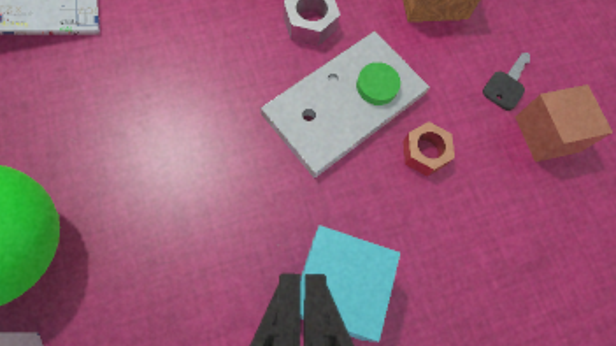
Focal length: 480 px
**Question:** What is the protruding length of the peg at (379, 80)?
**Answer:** 0.007 m

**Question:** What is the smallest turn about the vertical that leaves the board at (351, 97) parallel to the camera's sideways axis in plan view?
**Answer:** 39 degrees

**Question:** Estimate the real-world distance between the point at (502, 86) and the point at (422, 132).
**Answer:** 0.071 m

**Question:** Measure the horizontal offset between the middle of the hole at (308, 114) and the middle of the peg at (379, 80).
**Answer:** 0.047 m

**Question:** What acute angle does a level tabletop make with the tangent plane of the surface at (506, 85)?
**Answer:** 0 degrees

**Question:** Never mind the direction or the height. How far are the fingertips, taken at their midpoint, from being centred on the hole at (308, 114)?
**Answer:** 0.109 m

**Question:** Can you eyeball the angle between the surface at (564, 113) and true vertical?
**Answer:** 90 degrees

